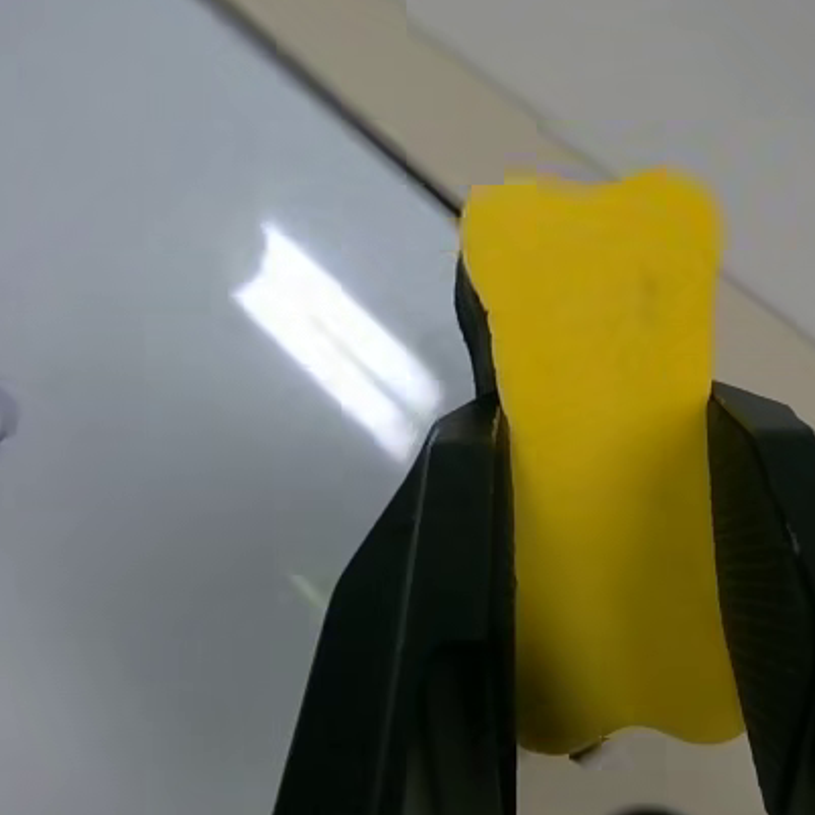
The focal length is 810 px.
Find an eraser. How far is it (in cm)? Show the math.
Location: (606, 468)
Opposite edges: (587, 185), (622, 729)
Apparent span = √((622 - 587)² + (729 - 185)²) = 545 px
Actual span ≈ 6.4 cm
Distance = focal length × actual span / apparent span = 810 × 6.4 / 545 = 9.5 cm
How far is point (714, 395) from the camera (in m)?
0.094
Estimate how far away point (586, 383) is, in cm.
9.5
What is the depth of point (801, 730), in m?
0.067
